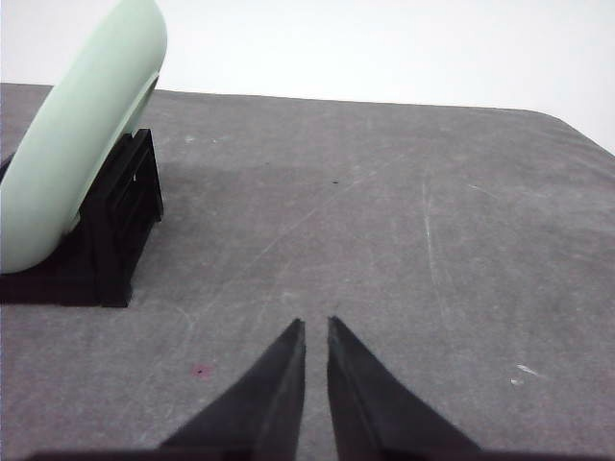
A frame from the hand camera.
**Question:** The pale green plate at pixel x=78, y=144 is how far from the camera? Answer in centimetres.
**Answer:** 20.7

**Question:** Pixel x=406, y=376 is how far from the camera? Answer in centimetres.
**Answer:** 25.3

**Question:** Pixel x=264, y=135 is how far from the camera? Answer in centimetres.
**Answer:** 54.9

**Question:** Pixel x=1, y=255 is how far from the camera? Answer in centimetres.
**Answer:** 22.1

**Question:** Pixel x=528, y=442 is how far from the camera? Answer in centimetres.
**Answer:** 22.2

